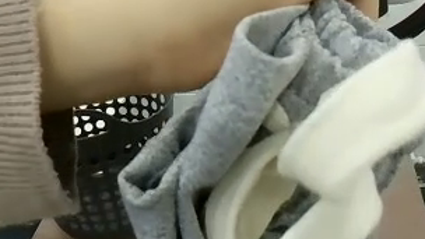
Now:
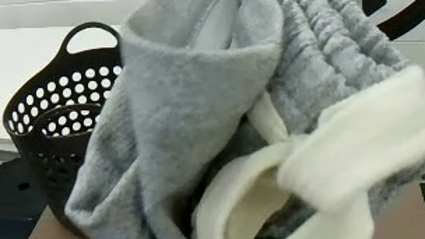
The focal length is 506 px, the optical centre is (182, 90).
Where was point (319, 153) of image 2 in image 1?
moved
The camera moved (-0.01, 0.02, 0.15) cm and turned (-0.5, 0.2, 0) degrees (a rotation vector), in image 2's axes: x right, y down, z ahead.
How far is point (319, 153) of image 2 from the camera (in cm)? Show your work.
Same point in image 1: it moved, so can't triangulate
Depth ~ 8.7 cm
